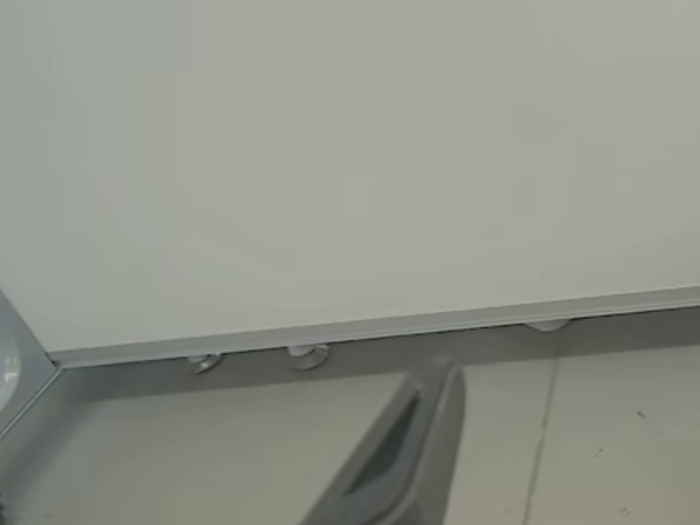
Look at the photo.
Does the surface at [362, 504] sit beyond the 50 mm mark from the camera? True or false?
true
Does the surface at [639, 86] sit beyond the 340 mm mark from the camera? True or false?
true
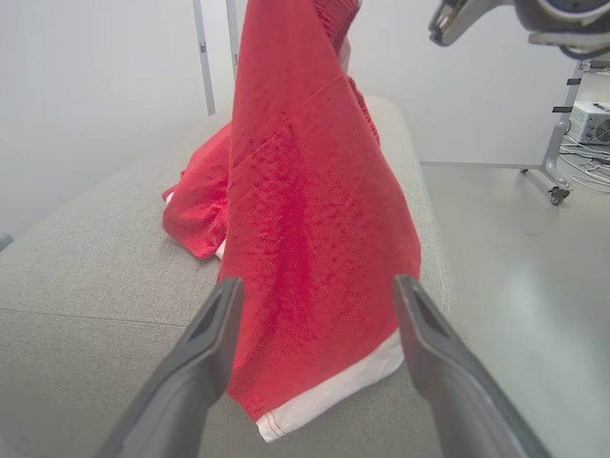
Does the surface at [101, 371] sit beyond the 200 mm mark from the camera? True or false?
true
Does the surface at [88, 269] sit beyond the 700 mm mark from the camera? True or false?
false
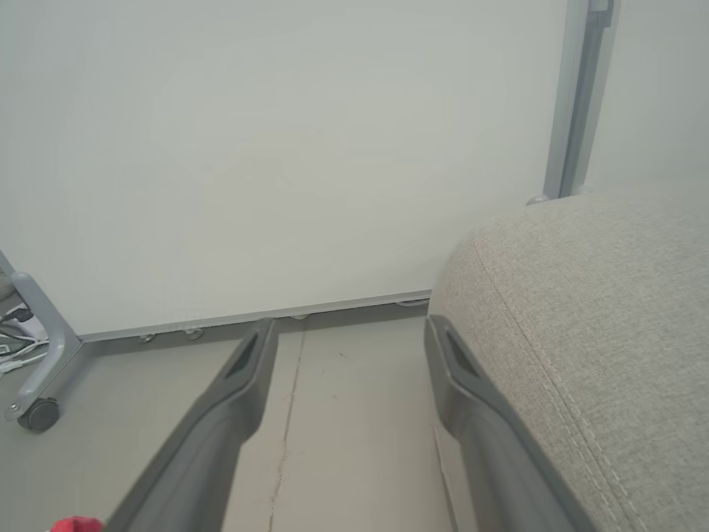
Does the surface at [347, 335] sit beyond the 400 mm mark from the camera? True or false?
true
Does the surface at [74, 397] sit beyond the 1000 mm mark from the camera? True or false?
false
